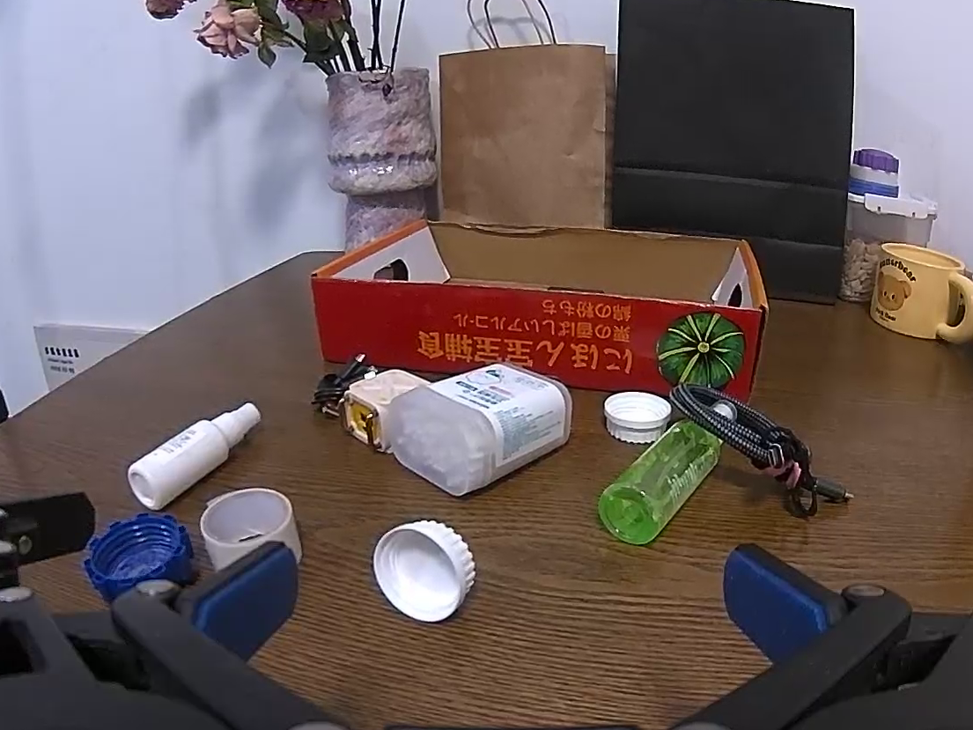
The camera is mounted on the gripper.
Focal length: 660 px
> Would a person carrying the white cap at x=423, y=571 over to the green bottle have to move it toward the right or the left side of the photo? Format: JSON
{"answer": "right"}
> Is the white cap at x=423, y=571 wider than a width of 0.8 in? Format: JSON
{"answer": true}
